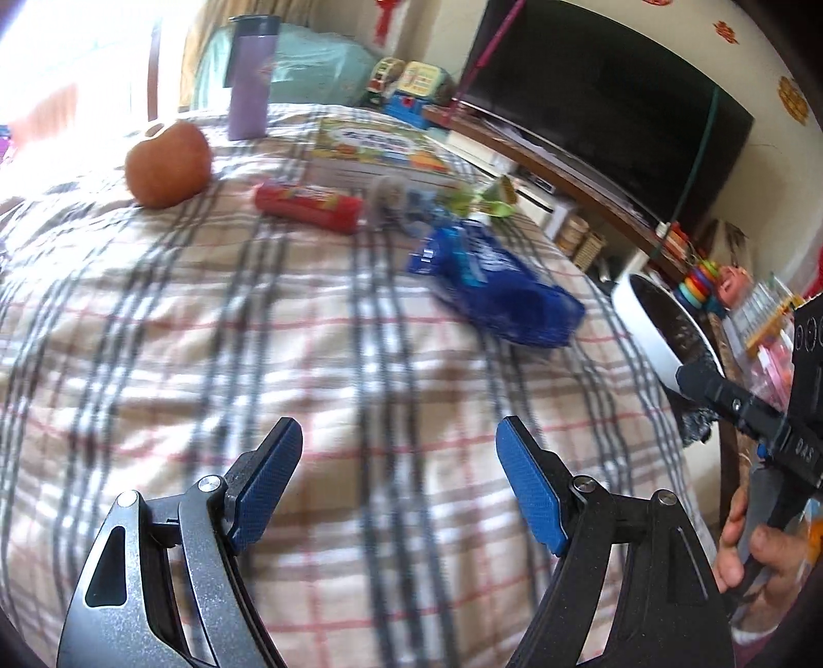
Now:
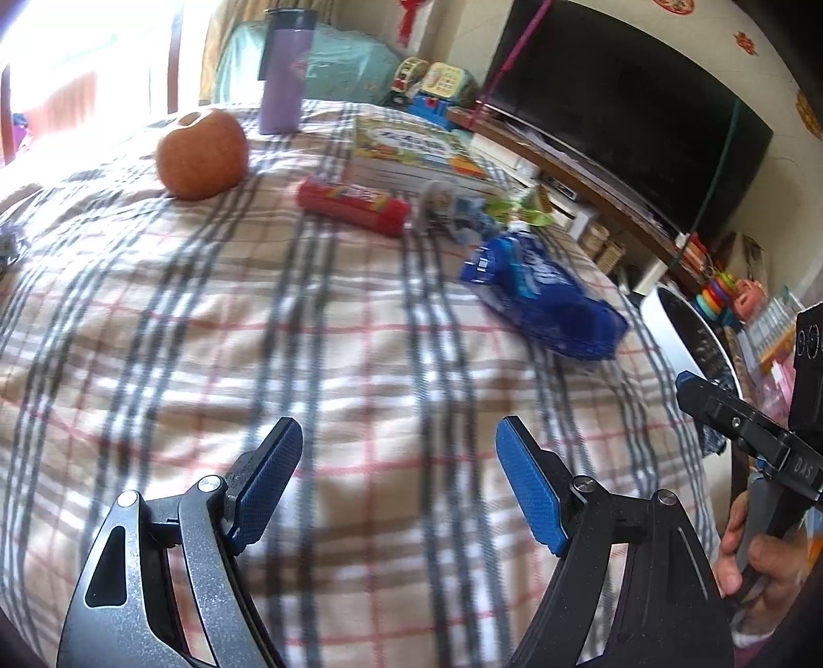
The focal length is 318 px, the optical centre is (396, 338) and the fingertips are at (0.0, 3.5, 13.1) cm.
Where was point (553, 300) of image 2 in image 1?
[501, 287]
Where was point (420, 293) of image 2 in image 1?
[368, 287]
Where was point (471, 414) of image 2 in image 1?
[412, 405]
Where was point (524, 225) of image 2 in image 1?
[484, 216]
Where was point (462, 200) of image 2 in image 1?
[413, 194]
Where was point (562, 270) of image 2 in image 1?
[513, 257]
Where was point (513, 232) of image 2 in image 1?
[460, 221]
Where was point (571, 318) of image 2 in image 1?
[521, 305]
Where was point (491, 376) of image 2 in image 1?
[437, 367]
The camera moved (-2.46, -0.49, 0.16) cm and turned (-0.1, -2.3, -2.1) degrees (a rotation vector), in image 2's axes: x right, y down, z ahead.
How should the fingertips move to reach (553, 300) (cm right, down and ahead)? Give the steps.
In image 1: (501, 287)
Lens distortion: too large to triangulate
Depth: about 16.8 cm
Right of the camera: about 9.2 cm
Down from the camera: about -2.2 cm
Offset = (right, down, depth) - fingertips = (9.2, -2.2, 16.8) - (0.0, 3.5, 13.1) = (9.2, -5.7, 3.7) cm
Is that point where the fingertips would close? no
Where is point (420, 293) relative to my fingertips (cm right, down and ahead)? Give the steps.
In image 1: (368, 287)
Lens distortion: small
Corrected for the turn = (368, 287) rotated by (0.1, 2.3, 2.1) degrees = (383, 286)
Parallax in x = 383 - 420 = -37 px
Pixels from centre = 383 - 396 = -13 px
Depth = (focal length * move right - pixels from centre * move ahead) / parallax = (318 * (-2.46) - (-13) * 0.16) / (-37) = (-782.28 - (-2.08)) / (-37) = -780.2 / (-37) = 21.1 cm
Right of the camera = (x - centre x) * depth / focal length = (420 - 396) * 21.1 / 318 = 1.6 cm
Down from the camera = (y - centre y) * depth / focal length = (293 - 338) * 21.1 / 318 = -3.0 cm
Offset = (right, down, depth) - fingertips = (1.6, -3.0, 21.1) - (0.0, 3.5, 13.1) = (1.6, -6.5, 8.0) cm
Is that point where the fingertips would close? no
